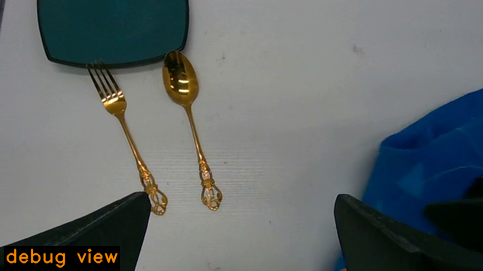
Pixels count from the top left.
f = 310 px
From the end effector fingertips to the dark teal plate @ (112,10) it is 372 mm.
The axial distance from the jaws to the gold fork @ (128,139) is 186 mm.
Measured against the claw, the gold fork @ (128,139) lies left.
